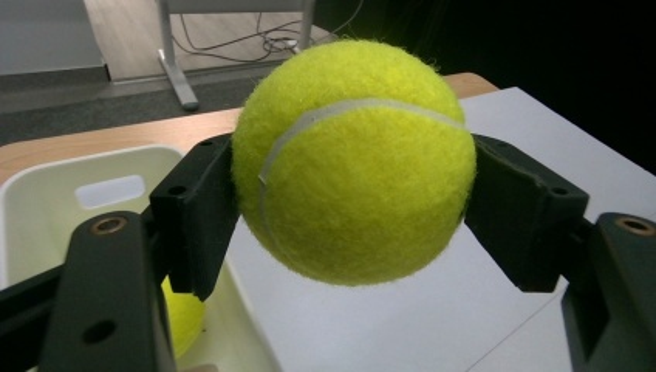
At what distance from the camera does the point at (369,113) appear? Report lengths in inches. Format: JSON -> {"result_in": 3.0}
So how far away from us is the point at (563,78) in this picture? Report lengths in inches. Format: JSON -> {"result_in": 42.6}
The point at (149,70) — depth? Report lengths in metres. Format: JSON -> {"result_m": 1.704}
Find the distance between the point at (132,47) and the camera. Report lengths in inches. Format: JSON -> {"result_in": 72.1}
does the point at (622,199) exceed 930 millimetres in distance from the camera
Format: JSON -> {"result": false}
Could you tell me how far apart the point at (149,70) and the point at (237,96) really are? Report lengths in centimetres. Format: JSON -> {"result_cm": 47.5}
